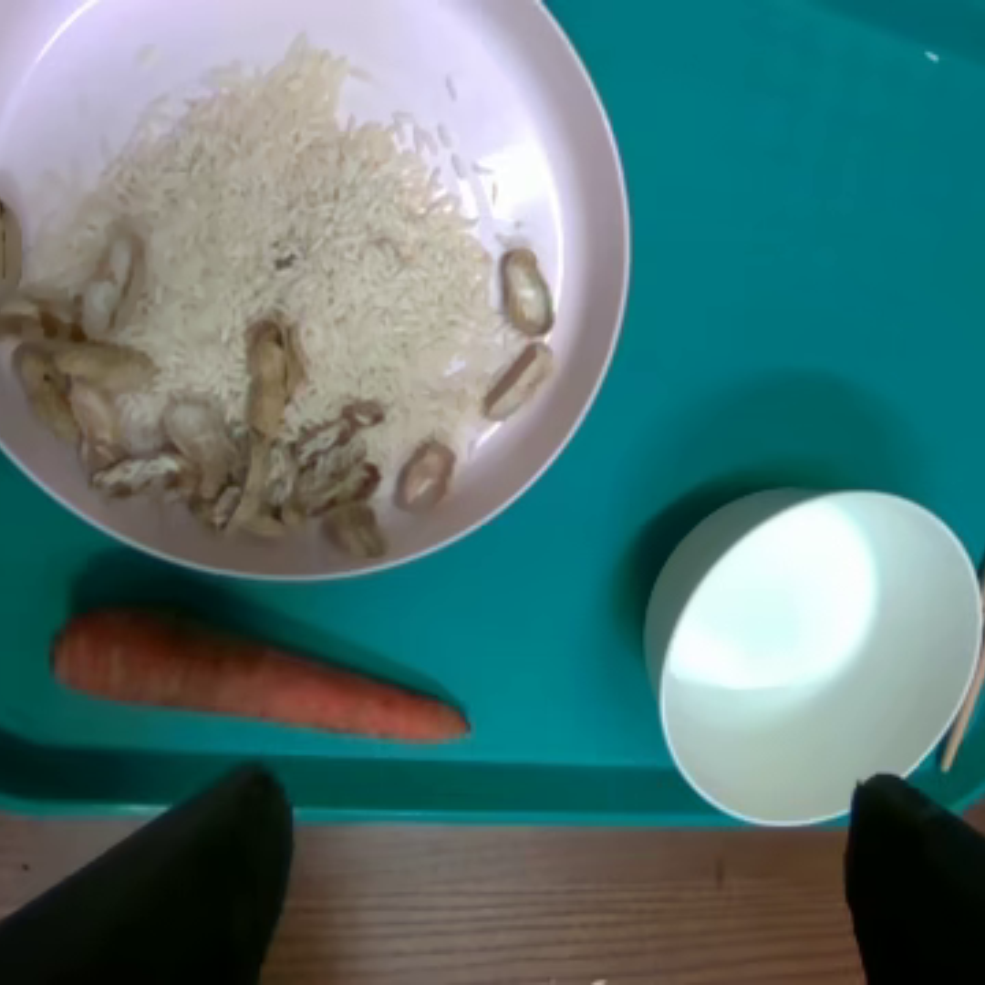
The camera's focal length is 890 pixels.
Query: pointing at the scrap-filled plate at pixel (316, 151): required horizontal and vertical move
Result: Left: 7.0 cm, up: 5.0 cm.
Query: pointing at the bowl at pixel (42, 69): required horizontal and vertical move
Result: Left: 13.3 cm, up: 7.1 cm.
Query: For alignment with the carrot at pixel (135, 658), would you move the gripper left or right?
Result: Left.
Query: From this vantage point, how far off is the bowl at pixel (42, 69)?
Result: 22.1 cm.
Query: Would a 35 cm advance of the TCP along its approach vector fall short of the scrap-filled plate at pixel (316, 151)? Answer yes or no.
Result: No.
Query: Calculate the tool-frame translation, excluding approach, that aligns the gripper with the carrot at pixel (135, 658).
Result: Left: 12.1 cm, down: 7.7 cm.
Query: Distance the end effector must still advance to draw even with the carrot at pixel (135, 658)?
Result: 13.0 cm.
